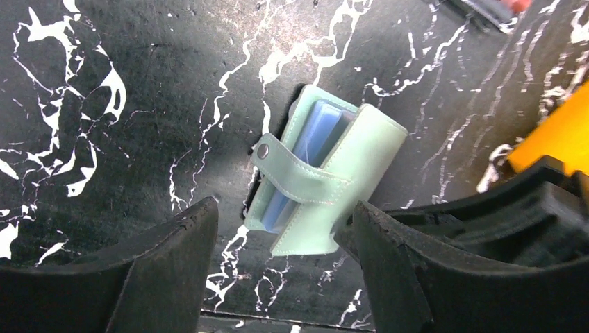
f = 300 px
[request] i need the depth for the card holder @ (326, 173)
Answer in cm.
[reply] 16.8
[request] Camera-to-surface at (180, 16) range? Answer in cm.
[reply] 15.7
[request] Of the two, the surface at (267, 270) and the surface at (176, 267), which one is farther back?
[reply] surface at (267, 270)
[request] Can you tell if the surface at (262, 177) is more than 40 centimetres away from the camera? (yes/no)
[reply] no
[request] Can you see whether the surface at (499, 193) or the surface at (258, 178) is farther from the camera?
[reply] surface at (258, 178)
